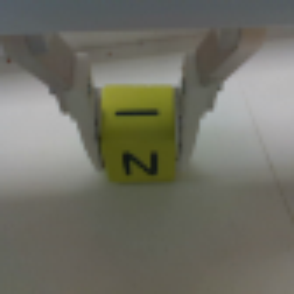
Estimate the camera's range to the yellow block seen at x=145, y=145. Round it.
17 cm.
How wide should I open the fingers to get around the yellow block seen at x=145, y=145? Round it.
3 cm.
